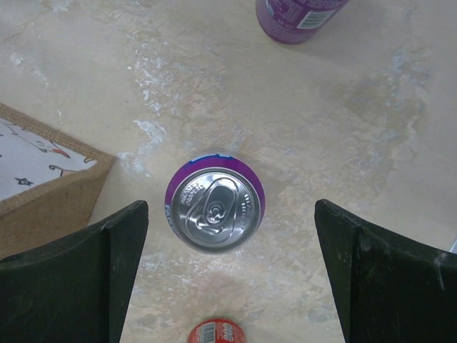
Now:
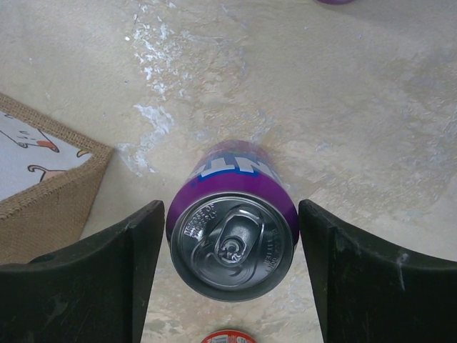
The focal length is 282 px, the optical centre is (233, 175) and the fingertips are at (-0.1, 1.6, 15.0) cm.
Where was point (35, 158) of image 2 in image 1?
[53, 161]
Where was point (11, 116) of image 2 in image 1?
[27, 130]
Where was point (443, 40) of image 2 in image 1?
[369, 70]
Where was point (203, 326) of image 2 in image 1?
[191, 318]
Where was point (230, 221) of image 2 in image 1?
[214, 190]
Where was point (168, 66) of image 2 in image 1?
[162, 89]
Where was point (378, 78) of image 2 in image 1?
[325, 98]
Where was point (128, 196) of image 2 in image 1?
[125, 197]
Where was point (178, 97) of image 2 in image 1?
[170, 114]
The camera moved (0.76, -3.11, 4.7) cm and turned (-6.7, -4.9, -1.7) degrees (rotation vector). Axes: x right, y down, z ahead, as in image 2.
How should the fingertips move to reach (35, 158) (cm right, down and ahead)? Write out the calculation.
Same point in image 1: (53, 161)
Lens distortion: small
With the camera's turn undone = (53, 161) rotated by (6.7, 4.9, 1.7) degrees = (84, 124)
Shift in x = 84 - 35 = 49 px
Pixels from centre = 84 - 233 = -149 px
Depth = (focal length · move right - pixels from centre · move ahead) / shift = (282 · 0.76 - (-149) · 4.7) / 49 = (214.32 - (-700.3)) / 49 = 914.62 / 49 = 18.7 cm
Right of the camera ≈ -13.4 cm
Down from the camera ≈ -1.1 cm
From the fingertips = (right, down, depth) - fingertips = (-13.4, -1.1, 18.7) - (-0.1, 1.6, 15.0) = (-13.3, -2.7, 3.7) cm
Between the fingers? no
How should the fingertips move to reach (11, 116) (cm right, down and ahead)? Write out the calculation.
Same point in image 1: (27, 130)
Lens distortion: small
With the camera's turn undone = (27, 130) rotated by (6.7, 4.9, 1.7) degrees = (59, 93)
Shift in x = 59 - 11 = 48 px
Pixels from centre = 59 - 233 = -174 px
Depth = (focal length · move right - pixels from centre · move ahead) / shift = (282 · 0.76 - (-174) · 4.7) / 48 = (214.32 - (-817.8)) / 48 = 1032.12 / 48 = 21.5 cm
Right of the camera ≈ -17.2 cm
Down from the camera ≈ -4.6 cm
From the fingertips = (right, down, depth) - fingertips = (-17.2, -4.6, 21.5) - (-0.1, 1.6, 15.0) = (-17.1, -6.2, 6.5) cm
Between the fingers? no
